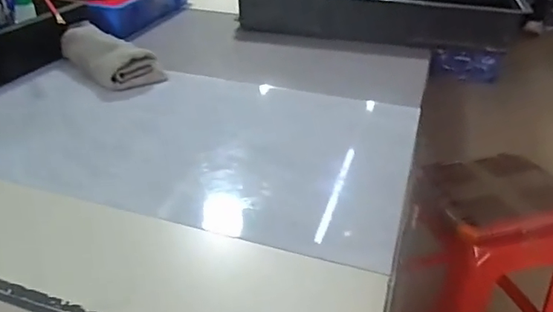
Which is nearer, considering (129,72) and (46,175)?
(46,175)

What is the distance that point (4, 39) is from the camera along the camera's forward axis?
0.825 metres

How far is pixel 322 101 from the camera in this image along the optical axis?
2.623 feet

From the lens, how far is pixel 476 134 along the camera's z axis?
2303mm

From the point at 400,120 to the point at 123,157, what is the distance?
1.356ft

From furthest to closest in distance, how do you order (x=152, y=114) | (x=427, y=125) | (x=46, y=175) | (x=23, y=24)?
(x=427, y=125) > (x=23, y=24) > (x=152, y=114) > (x=46, y=175)

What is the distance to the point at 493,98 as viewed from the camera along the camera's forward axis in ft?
8.439

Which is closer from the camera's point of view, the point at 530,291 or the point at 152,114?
the point at 152,114

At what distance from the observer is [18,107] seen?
2.580ft

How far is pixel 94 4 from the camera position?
0.997 metres

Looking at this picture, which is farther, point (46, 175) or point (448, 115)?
point (448, 115)

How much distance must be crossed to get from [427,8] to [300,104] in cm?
41.3

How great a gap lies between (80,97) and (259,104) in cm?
29.3

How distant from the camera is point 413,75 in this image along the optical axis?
38.30 inches

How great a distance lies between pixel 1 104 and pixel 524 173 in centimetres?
104.7

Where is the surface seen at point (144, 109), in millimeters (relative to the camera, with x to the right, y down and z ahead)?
(-211, -74, 781)

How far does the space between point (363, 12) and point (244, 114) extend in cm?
43.3

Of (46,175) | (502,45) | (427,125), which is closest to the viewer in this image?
(46,175)

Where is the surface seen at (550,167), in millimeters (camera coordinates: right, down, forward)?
(1087, 50, 2050)

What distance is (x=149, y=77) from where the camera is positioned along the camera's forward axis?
0.848 meters

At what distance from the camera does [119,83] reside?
0.821 m

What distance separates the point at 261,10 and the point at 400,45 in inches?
12.22

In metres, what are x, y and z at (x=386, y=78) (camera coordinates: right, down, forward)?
(0.211, -0.148, 0.980)
